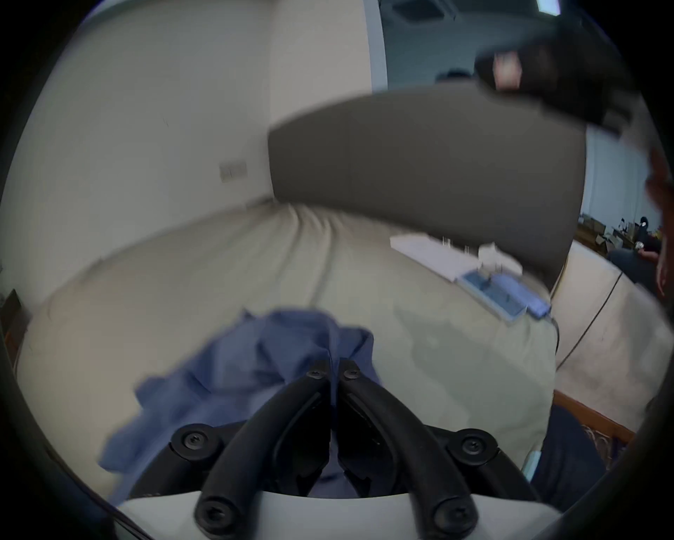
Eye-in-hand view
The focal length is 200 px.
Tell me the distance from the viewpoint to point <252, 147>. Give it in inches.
41.4 inches
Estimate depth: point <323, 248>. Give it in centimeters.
52.0 centimeters
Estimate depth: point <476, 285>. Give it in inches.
13.7 inches
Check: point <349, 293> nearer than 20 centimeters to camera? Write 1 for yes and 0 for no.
0
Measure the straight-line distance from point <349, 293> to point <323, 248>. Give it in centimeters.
19.9 centimeters
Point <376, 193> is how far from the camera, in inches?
25.5 inches
